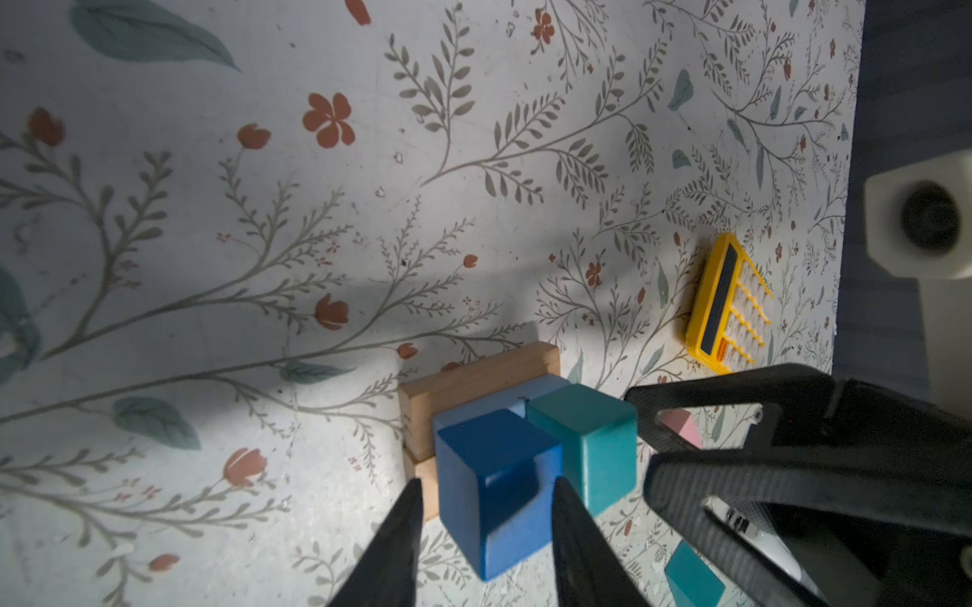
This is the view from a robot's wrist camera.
**Question:** Suppose the yellow calculator moved straight down the image without any sideways drift. Would it end up in the left half of the frame?
A. no
B. yes
**Answer:** A. no

**Question:** If the camera pans steadily, which direction, left or right, makes the yellow calculator drop out of view soonest?
A. right
B. left
**Answer:** B. left

**Question:** In 'the yellow calculator is ___ the camera than the dark-blue cube at 497,458', which phrase, closer to or farther from, would make the sentence wrong?
A. farther from
B. closer to
**Answer:** B. closer to

**Question:** Sweeping your gaze up the frame from its lower edge, which would you notice first, the dark-blue cube at 497,458 or the yellow calculator?
A. the yellow calculator
B. the dark-blue cube
**Answer:** B. the dark-blue cube

